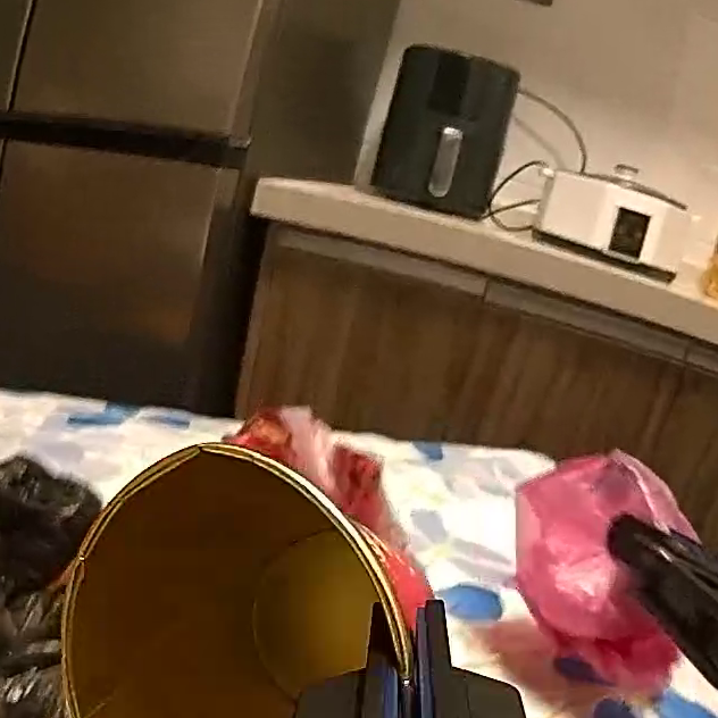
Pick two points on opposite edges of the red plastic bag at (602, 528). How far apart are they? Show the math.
True span ≈ 9.3 cm
Opposite edges: (586, 662), (612, 454)
Span in the image = sqrt((612 - 586)^2 + (662 - 454)^2) = 210 px
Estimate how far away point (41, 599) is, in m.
0.206
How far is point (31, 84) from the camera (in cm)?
75.9
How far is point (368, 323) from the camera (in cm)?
95.8
